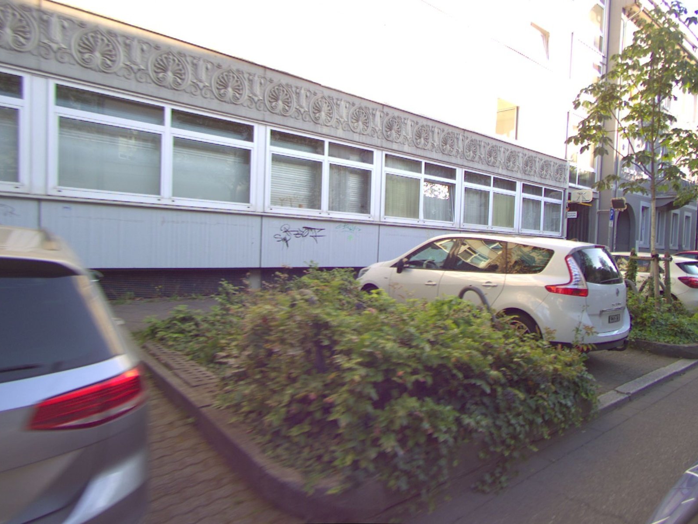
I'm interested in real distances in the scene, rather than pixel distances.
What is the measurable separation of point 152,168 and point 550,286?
715 cm

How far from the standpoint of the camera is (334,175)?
10.8 metres

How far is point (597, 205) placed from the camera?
67.3 ft

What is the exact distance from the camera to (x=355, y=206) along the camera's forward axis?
37.0 feet

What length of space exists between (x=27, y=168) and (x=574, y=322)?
325 inches

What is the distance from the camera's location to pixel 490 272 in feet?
19.3

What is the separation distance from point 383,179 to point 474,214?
436 cm

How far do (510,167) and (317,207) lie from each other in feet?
26.1

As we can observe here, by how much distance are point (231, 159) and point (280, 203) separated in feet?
4.62

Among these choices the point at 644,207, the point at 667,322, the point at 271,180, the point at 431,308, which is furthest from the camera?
the point at 644,207

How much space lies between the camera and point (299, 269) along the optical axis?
33.6 feet

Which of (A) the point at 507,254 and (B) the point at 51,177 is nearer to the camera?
(A) the point at 507,254

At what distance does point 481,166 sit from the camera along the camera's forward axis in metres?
14.0

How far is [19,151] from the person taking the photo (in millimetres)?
6904

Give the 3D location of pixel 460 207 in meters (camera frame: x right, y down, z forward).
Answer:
(3.51, -1.65, 13.56)

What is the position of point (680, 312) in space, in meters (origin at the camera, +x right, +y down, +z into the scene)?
(5.99, 0.87, 7.79)

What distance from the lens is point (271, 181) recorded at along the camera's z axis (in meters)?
9.62

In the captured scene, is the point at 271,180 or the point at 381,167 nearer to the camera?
the point at 271,180

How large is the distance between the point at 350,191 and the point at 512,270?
616cm

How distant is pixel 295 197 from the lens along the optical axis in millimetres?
10057

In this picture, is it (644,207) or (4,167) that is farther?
(644,207)

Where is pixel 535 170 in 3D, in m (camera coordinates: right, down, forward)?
(6.89, -3.26, 15.92)

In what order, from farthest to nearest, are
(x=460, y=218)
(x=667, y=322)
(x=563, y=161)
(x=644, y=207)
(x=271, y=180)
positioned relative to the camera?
(x=644, y=207), (x=563, y=161), (x=460, y=218), (x=271, y=180), (x=667, y=322)
